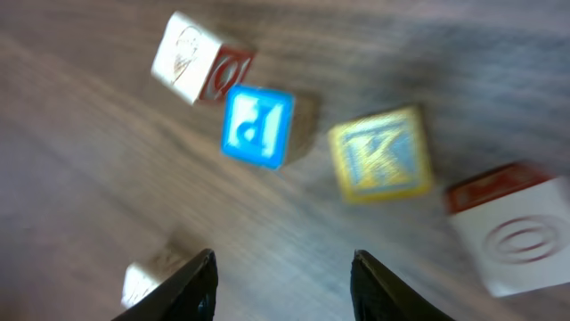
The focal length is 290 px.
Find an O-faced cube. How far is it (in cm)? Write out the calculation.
Position in the image: (202, 61)
Edge pixels: (182, 97), (213, 34)
Apparent size = sqrt((213 - 182)^2 + (97 - 34)^2) = 70 px
True size: about 3.2 cm
Depth = focal length * true size / apparent size = 290 * 3.2 / 70 = 13.3 cm
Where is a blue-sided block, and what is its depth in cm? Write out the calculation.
Position in the image: (258, 106)
Edge pixels: (250, 162), (262, 89)
Apparent size = sqrt((262 - 250)^2 + (162 - 89)^2) = 74 px
True size: about 3.1 cm
Depth = focal length * true size / apparent size = 290 * 3.1 / 74 = 12.1 cm
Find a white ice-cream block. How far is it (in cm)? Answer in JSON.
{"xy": [149, 272], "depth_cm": 16.8}
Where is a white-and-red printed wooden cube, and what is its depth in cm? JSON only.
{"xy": [509, 206], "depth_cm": 8.7}
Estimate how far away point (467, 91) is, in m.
0.112
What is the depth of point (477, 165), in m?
0.114
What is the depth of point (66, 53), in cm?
21.0
